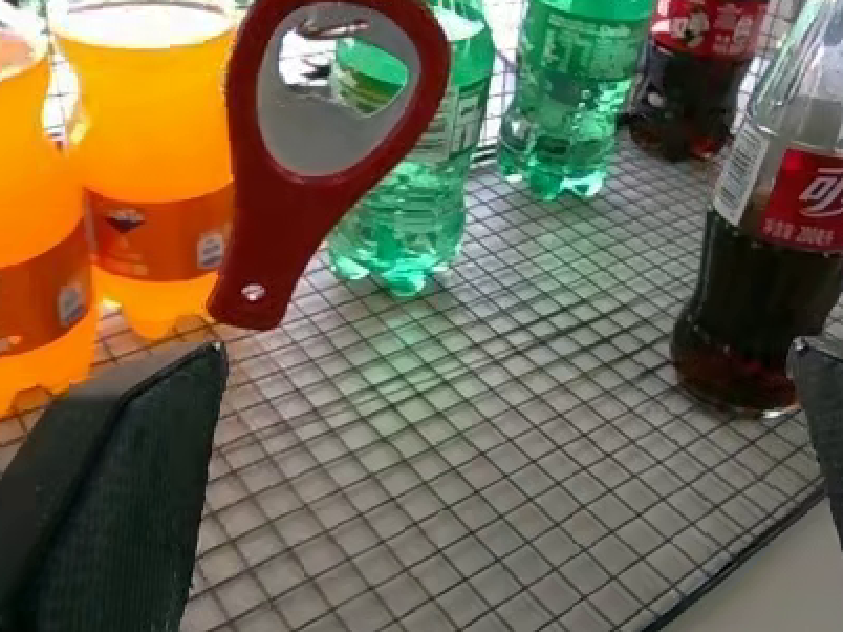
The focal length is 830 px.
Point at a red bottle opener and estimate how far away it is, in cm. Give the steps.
Position in the image: (309, 156)
Edge pixels: (226, 90), (362, 193)
Apparent size = sqrt((362 - 226)^2 + (193 - 90)^2) = 171 px
True size: about 4.2 cm
Depth = focal length * true size / apparent size = 830 * 4.2 / 171 = 20.4 cm
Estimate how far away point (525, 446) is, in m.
0.292
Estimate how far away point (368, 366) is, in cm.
32.0
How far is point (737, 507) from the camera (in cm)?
27.6
